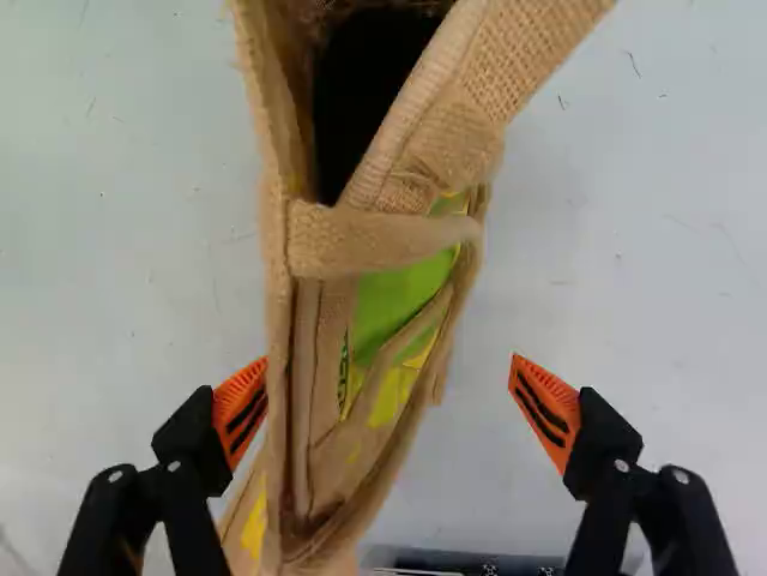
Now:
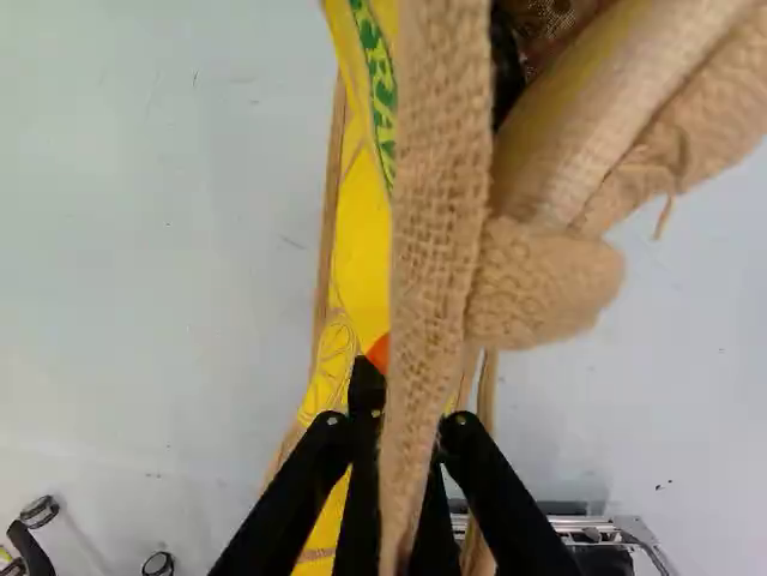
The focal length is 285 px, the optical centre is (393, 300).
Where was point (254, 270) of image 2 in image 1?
[217, 262]
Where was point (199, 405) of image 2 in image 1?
[148, 430]
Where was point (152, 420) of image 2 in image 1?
[92, 445]
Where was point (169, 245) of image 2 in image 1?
[102, 223]
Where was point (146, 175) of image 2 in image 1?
[72, 126]
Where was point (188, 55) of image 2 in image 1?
out of view
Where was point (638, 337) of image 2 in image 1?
[715, 372]
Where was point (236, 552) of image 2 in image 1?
on the gripper
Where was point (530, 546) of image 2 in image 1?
on the gripper
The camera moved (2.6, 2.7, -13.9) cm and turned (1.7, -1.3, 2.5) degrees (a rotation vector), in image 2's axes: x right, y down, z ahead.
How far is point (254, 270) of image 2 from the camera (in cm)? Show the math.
In image 1: (217, 262)
Lens distortion: small
Without the rotation = (217, 262) rotated by (-1.7, 1.3, -2.5) degrees = (225, 278)
Disparity in x = 225 − 254 = -29 px
Pixels from centre = 225 − 393 = -168 px
Depth = (focal length × move right − pixels from centre × move ahead) / disparity = (285 × 2.6 − (-168) × (-13.9)) / (-29) = (741 − 2335.2) / (-29) = -1594.2 / (-29) = 55.0 cm
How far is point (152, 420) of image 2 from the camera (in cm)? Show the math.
In image 1: (92, 445)
Lens distortion: too large to triangulate
Depth by eye ≈ 64.1 cm
